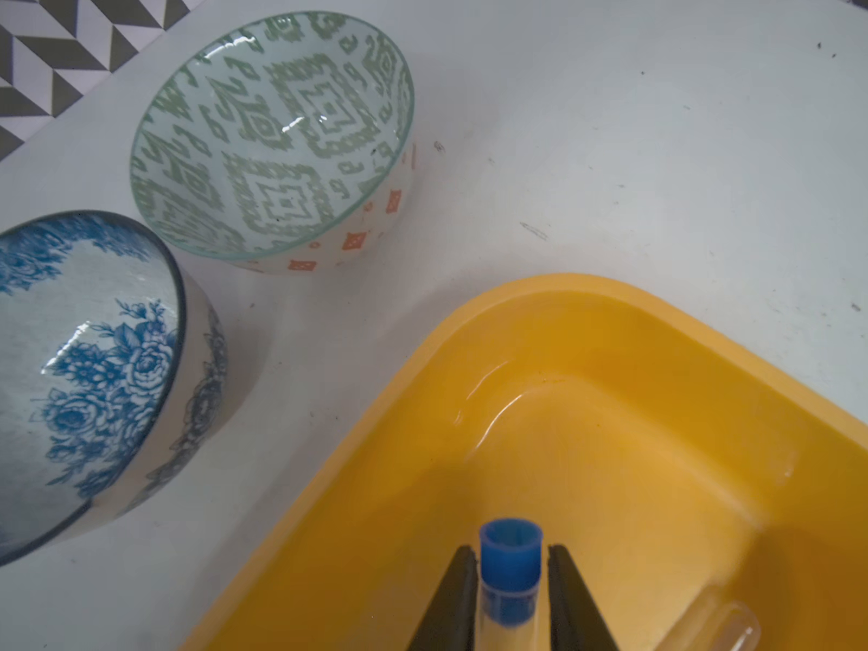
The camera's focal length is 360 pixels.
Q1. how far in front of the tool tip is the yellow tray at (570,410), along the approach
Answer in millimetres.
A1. 59 millimetres

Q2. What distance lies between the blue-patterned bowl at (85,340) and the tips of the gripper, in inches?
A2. 8 inches

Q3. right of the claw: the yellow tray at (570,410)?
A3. yes

